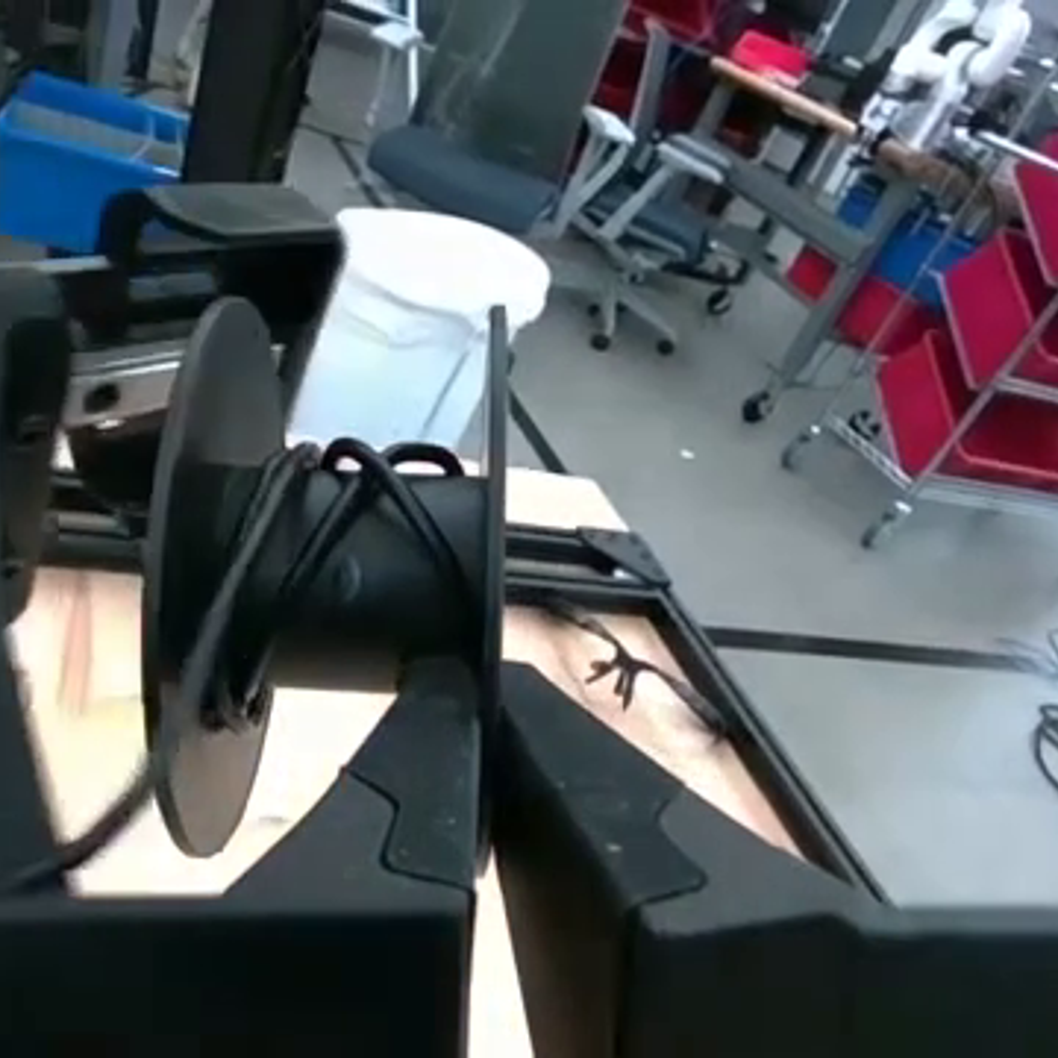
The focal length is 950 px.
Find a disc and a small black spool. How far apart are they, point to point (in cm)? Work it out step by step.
Disc: at (221, 439), depth ≈ 12.4 cm
Small black spool: at (398, 603), depth ≈ 12.1 cm
Difference across the image ≈ 3.1 cm
Depth difference = 12.4 - 12.1 = 0.3 cm
Distance = √(difference across the image² + depth difference²) = √(3.1² + 0.3²) = 3.1 cm
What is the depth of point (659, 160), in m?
3.37
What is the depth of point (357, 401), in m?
1.84
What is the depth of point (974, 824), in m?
2.00
